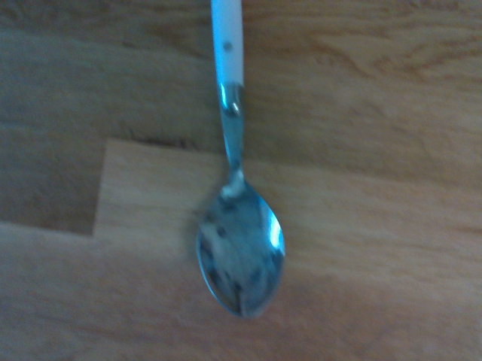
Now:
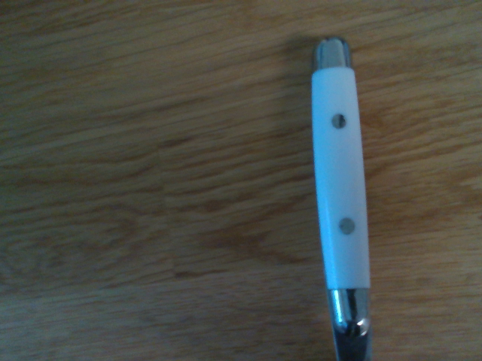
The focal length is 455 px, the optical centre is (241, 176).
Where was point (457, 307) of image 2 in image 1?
[284, 106]
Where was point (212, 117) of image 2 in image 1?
out of view
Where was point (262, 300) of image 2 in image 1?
[171, 73]
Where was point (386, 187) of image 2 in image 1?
[268, 27]
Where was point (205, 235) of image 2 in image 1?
[149, 25]
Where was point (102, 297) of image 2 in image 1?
[74, 45]
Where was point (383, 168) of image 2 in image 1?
[271, 15]
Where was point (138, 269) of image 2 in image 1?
[102, 35]
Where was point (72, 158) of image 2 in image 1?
out of view
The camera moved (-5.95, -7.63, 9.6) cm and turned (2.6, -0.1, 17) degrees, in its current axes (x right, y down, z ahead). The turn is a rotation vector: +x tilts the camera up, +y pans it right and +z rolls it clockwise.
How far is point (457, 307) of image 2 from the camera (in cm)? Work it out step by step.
Match in image 1: (284, 106)
Lens distortion: small
With the camera's turn undone = (284, 106) rotated by (-2.6, 0.1, -17) degrees = (265, 117)
Disparity in x = 265 − 457 = -192 px
Pixels from centre = 265 − 241 = 24 px
Depth = (focal length × move right − pixels from centre × move ahead) ÷ disparity = (455 × (-5.95) − 24 × 9.6) ÷ (-192) = (-2707.25 − 230.4) ÷ (-192) = -2937.65 ÷ (-192) = 15.3 cm
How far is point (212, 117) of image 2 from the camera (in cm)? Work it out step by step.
Match in image 1: out of view, so can't triangulate
Estimated depth ≈ 17.4 cm
